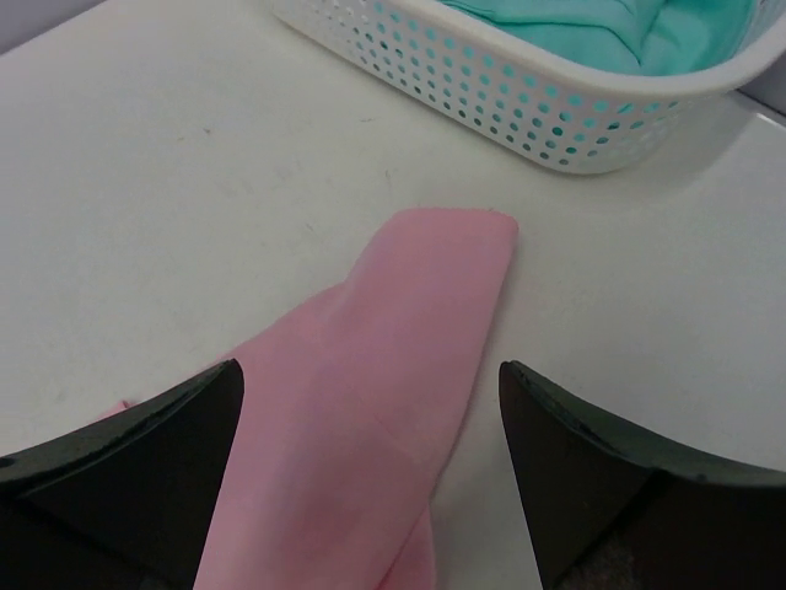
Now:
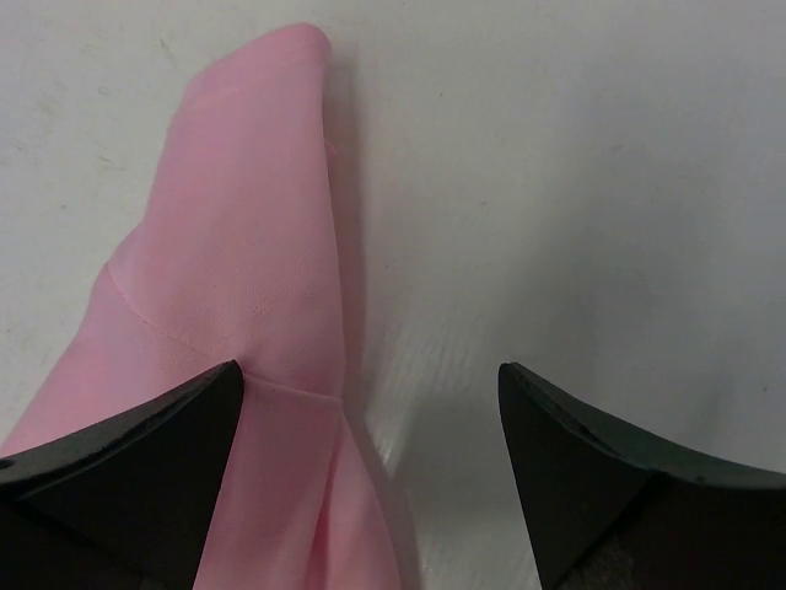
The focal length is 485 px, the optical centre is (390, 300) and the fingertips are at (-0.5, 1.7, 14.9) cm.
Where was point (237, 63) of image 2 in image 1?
[446, 216]
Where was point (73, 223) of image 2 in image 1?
[265, 259]
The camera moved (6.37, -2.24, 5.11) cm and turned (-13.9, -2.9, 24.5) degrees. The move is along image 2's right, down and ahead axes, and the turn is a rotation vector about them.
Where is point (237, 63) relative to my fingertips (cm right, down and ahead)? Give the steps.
Match in image 1: (446, 216)
Lens distortion: small
Corrected for the turn = (446, 216) rotated by (13.9, 2.9, -24.5) degrees = (406, 67)
Shift in x = 406 - 237 = 169 px
Pixels from centre = 406 - 390 = 16 px
Depth = (focal length * move right - pixels from centre * move ahead) / shift = (485 * 6.37 - 16 * 5.11) / 169 = (3089.45 - 81.76) / 169 = 3007.69 / 169 = 17.8 cm
Right of the camera = (x - centre x) * depth / focal length = (237 - 390) * 17.8 / 485 = -5.6 cm
Down from the camera = (y - centre y) * depth / focal length = (63 - 300) * 17.8 / 485 = -8.7 cm
From the fingertips = (right, down, depth) - fingertips = (-5.6, -8.7, 17.8) - (-0.5, 1.7, 14.9) = (-5.1, -10.4, 2.9) cm
Is that point where the fingertips would close? no
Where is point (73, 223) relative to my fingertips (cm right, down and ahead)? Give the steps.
Match in image 1: (265, 259)
Lens distortion: small
Corrected for the turn = (265, 259) rotated by (13.9, 2.9, -24.5) degrees = (255, 194)
Shift in x = 255 - 73 = 182 px
Pixels from centre = 255 - 390 = -135 px
Depth = (focal length * move right - pixels from centre * move ahead) / shift = (485 * 6.37 - (-135) * 5.11) / 182 = (3089.45 - (-689.85)) / 182 = 3779.3 / 182 = 20.8 cm
Right of the camera: about -13.8 cm
Down from the camera: about -3.4 cm
From the fingertips = (right, down, depth) - fingertips = (-13.8, -3.4, 20.8) - (-0.5, 1.7, 14.9) = (-13.3, -5.1, 5.9) cm
Is that point where the fingertips would close? no
